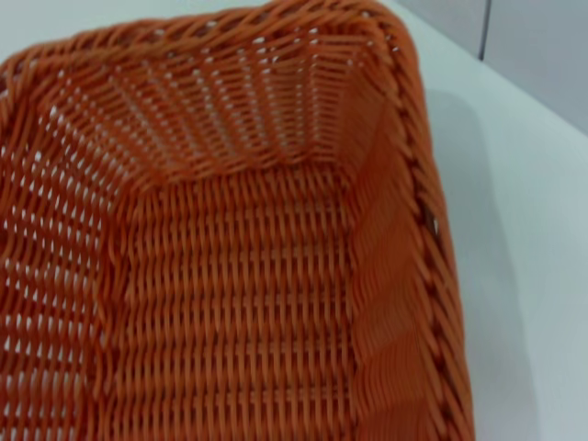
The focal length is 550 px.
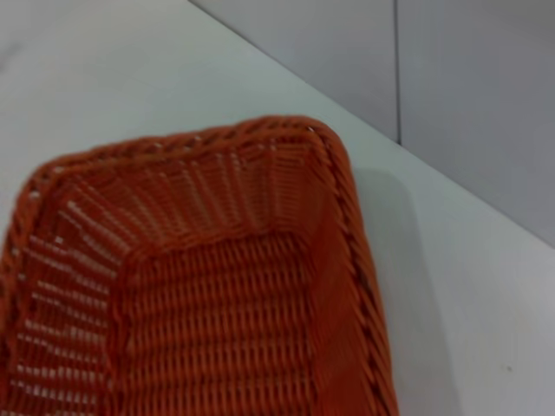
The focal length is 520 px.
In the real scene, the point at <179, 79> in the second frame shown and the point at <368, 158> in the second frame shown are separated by 20.8cm, point to point.
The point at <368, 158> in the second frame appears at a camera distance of 43.6cm.
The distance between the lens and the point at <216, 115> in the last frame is 48.3cm.
